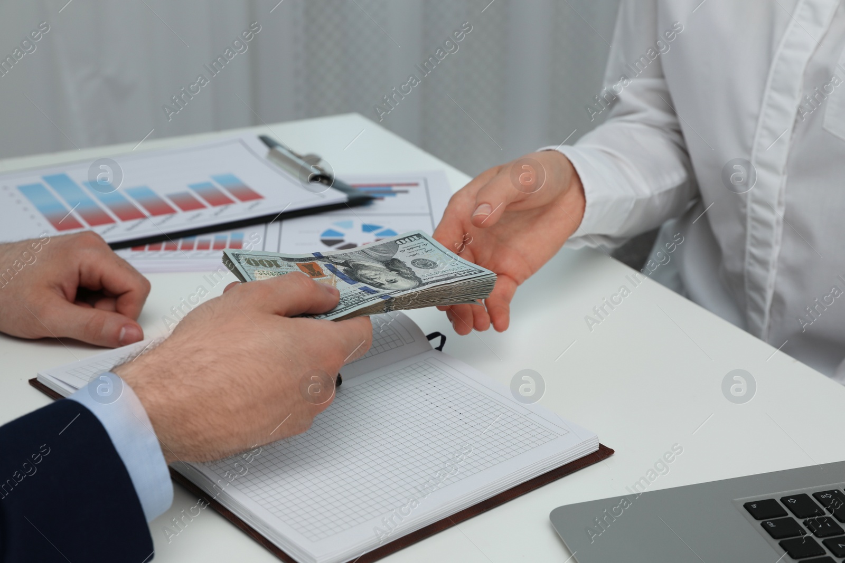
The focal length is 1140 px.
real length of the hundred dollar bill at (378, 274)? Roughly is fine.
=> 14 centimeters
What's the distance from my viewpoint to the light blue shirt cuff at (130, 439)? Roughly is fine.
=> 48 centimeters
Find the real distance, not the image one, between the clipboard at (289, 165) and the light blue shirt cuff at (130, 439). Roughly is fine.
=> 38 centimeters
